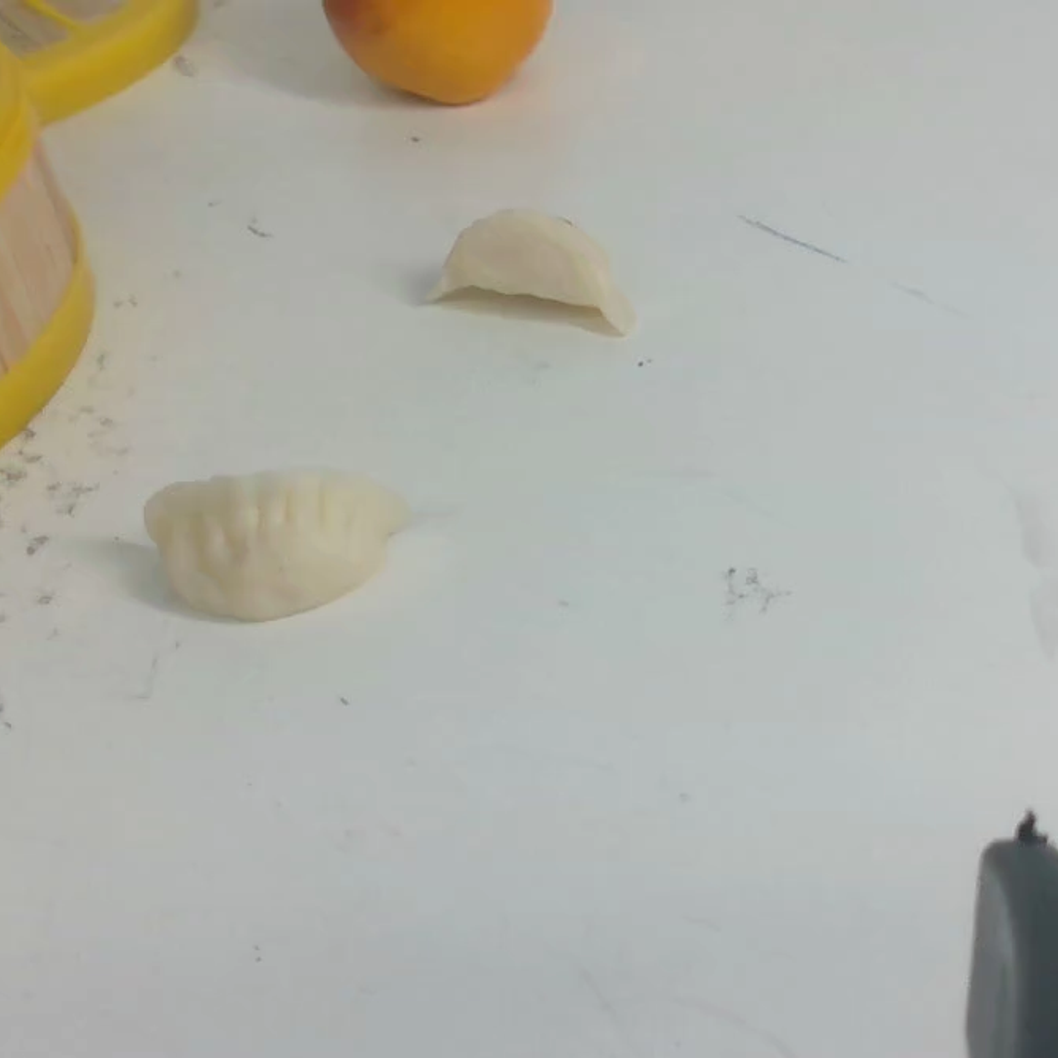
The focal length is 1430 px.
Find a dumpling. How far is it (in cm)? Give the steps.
Pixel: (273, 536)
Edges: (161, 556), (391, 533)
Size in the image = sqrt((391 - 161)^2 + (556 - 533)^2) = 231 px
True size ≈ 5.0 cm
Depth = focal length * true size / size in the image = 1430 * 5.0 / 231 = 31.0 cm
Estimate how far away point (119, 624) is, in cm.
32.0
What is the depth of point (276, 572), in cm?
31.4
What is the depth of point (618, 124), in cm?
48.6
